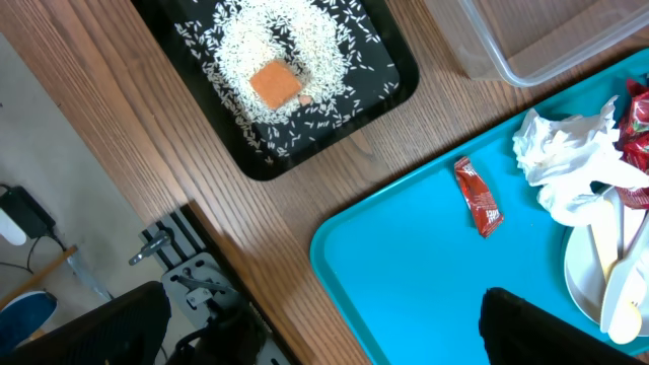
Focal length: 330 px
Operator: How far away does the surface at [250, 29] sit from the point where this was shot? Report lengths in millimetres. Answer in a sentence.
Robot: In this image, the depth of the surface at [250, 29] is roughly 319 mm.
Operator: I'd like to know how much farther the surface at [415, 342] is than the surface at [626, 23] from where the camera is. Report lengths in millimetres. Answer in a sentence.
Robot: The surface at [415, 342] is more remote from the camera than the surface at [626, 23] by 173 mm.
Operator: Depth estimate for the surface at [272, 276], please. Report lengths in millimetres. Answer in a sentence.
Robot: In this image, the depth of the surface at [272, 276] is roughly 384 mm.
